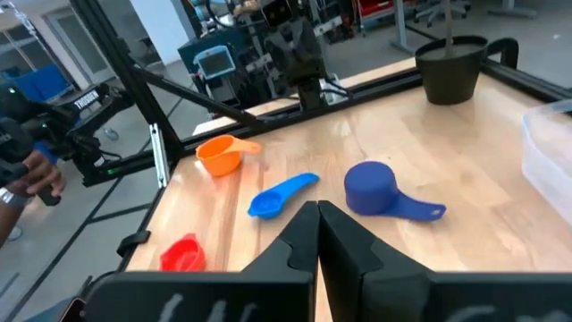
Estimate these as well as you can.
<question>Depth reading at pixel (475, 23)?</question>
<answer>298.7 centimetres</answer>
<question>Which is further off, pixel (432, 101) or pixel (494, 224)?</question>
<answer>pixel (432, 101)</answer>
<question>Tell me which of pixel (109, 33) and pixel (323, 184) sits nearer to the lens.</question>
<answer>pixel (323, 184)</answer>
